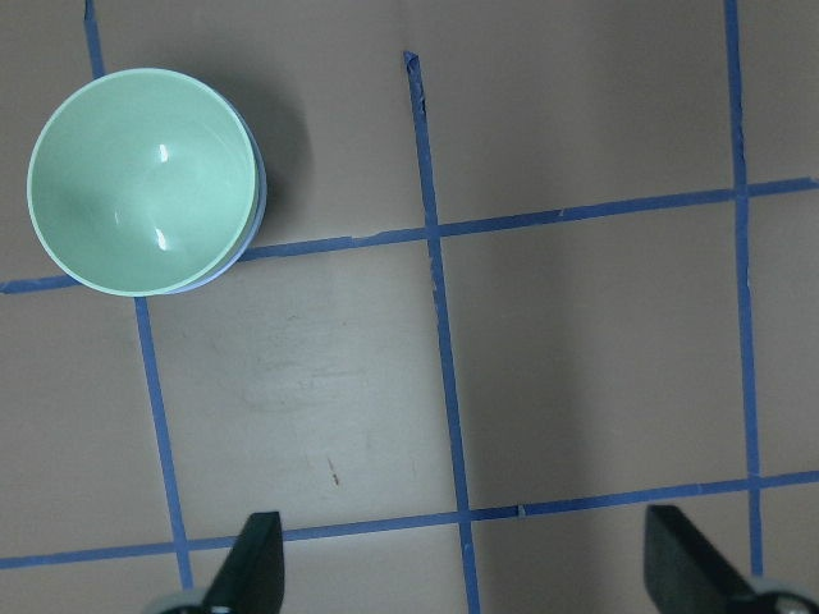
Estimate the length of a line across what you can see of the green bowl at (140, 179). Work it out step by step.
Real span ≈ 15.0 cm
Edge pixels: (27, 199), (263, 166)
Span in pixels = sqrt((263 - 27)^2 + (199 - 166)^2) = 238 px
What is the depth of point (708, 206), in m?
0.459
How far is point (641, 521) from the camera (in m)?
0.492
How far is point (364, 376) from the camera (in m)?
0.479
